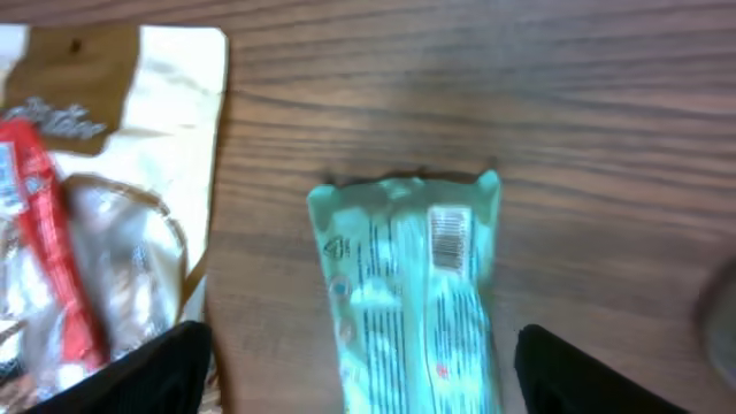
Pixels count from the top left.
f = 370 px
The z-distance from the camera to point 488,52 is fifteen centimetres.
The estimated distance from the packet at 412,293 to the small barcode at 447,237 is three centimetres.
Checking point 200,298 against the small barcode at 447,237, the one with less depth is the small barcode at 447,237.
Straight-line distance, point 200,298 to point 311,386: eight centimetres.
